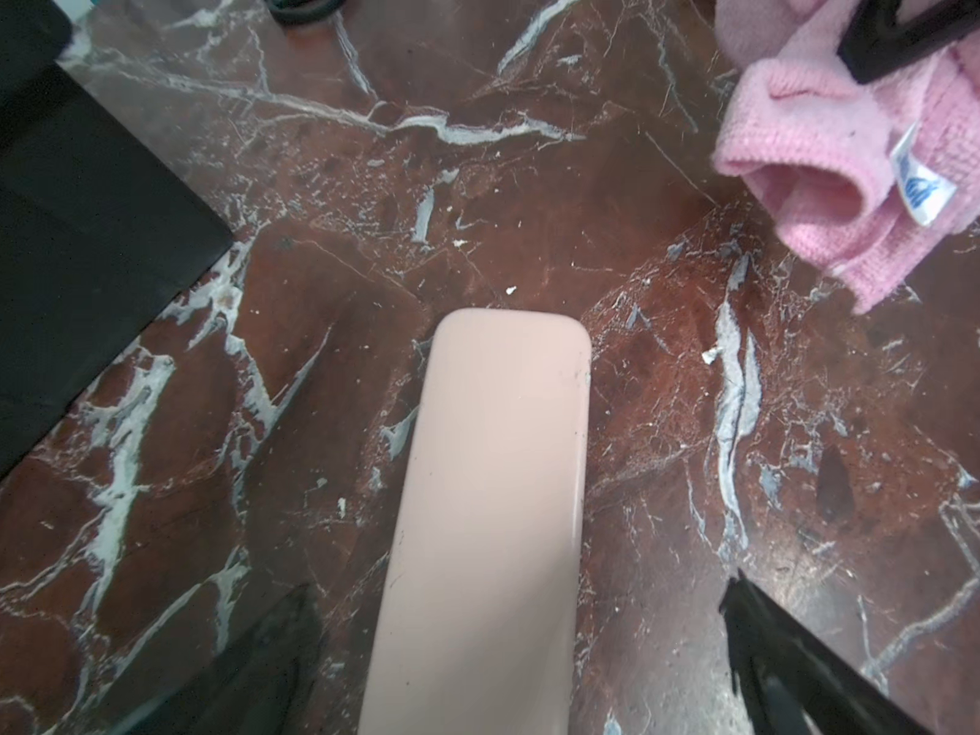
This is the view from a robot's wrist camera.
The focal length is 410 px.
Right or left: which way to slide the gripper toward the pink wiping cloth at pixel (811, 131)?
Right.
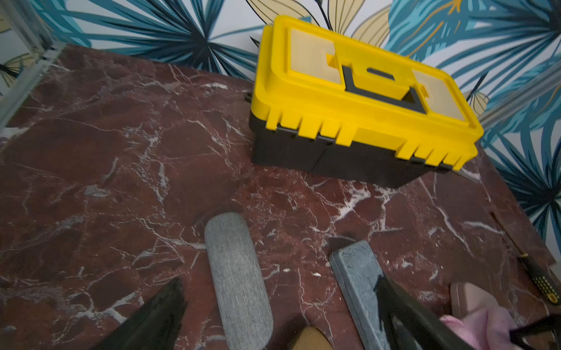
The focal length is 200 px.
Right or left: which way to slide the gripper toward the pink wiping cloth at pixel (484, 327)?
Right.
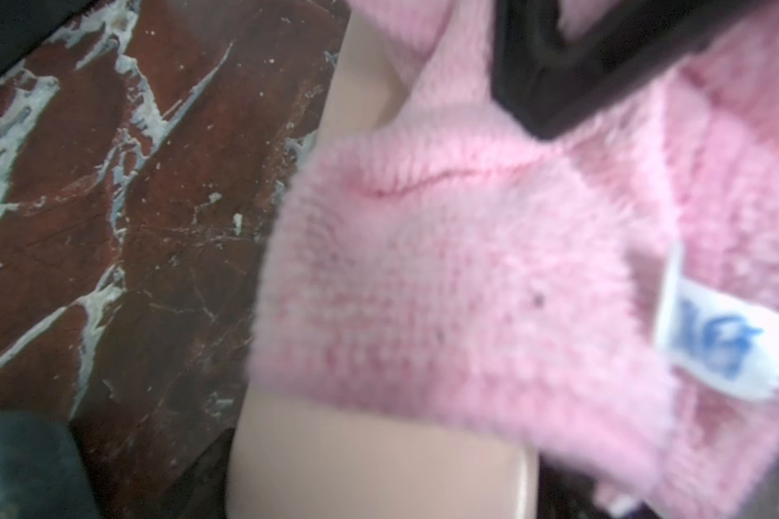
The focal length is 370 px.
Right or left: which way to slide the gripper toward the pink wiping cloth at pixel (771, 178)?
Right.
